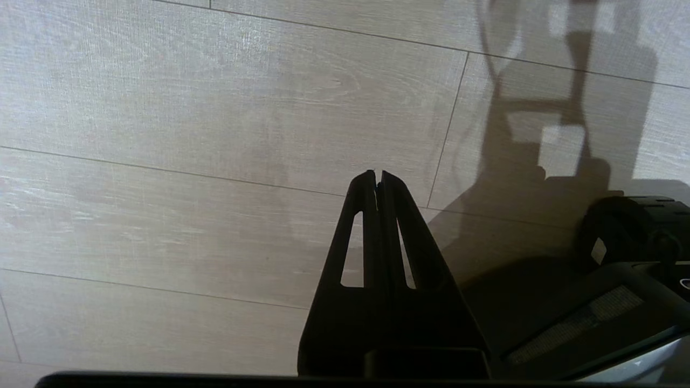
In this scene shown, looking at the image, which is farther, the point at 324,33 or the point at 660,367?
the point at 324,33

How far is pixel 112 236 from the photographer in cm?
50.0

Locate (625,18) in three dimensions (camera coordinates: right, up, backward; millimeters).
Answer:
(298, 191, -373)

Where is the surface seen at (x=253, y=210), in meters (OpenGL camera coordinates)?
(-0.127, -0.019, -0.477)

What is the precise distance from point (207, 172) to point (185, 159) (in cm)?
3.1

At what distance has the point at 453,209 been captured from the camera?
0.47m

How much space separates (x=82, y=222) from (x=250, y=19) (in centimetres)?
37.2

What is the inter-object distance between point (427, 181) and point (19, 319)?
0.69 meters

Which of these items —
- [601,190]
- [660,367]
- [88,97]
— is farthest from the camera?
[601,190]

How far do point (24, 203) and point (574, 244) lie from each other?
769mm

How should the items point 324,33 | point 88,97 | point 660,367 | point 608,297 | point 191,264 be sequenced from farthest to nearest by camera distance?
point 191,264, point 88,97, point 324,33, point 608,297, point 660,367

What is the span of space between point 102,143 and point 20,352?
1.468 ft

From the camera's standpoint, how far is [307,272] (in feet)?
1.69

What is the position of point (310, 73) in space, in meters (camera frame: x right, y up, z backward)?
(-0.041, 0.143, -0.404)

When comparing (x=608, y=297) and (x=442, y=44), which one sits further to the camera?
(x=442, y=44)

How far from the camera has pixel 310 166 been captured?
44.9 centimetres

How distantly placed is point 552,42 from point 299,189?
34.0cm

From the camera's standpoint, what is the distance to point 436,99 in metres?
0.41

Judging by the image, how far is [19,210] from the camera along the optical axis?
487mm

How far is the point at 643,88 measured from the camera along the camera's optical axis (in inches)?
15.80

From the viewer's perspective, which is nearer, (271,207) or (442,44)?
(442,44)

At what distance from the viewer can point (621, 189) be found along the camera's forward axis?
17.82 inches

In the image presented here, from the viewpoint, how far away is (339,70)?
1.319 feet
